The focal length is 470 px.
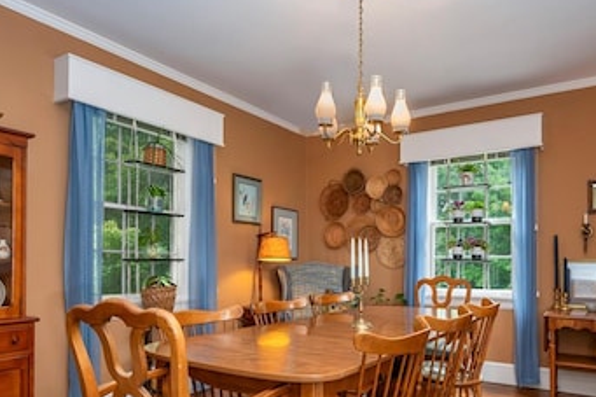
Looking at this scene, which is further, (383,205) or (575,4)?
(383,205)

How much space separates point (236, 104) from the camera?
15.7 feet

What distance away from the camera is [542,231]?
4.07m

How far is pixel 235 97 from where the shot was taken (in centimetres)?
474

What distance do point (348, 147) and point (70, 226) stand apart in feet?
10.1

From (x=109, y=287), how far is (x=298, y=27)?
230cm

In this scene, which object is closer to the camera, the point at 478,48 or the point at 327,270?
the point at 478,48

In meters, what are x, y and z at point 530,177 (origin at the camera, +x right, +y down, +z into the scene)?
(2.09, -0.17, 4.11)

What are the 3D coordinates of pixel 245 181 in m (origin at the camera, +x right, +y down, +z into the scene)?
(-0.50, -0.14, 4.80)

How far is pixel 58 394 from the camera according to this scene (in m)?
3.06

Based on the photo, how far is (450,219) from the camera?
4.64 m

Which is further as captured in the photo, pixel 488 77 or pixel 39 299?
pixel 488 77

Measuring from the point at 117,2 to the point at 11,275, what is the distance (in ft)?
5.77

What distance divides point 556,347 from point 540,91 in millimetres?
2272

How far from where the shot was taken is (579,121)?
4044 mm

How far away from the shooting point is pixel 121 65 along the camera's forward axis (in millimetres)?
3798

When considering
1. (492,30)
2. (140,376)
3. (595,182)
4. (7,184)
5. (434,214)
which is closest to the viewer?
(140,376)

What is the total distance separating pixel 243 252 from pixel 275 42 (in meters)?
2.03

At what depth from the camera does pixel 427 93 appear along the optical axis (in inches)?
175

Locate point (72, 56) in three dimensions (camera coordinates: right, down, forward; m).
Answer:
(-1.43, -0.87, 3.31)

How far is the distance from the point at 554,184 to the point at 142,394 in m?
3.96

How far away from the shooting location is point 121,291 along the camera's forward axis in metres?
3.63

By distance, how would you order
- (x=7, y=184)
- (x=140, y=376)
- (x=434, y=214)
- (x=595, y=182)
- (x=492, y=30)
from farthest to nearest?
(x=434, y=214) > (x=595, y=182) > (x=492, y=30) > (x=7, y=184) > (x=140, y=376)
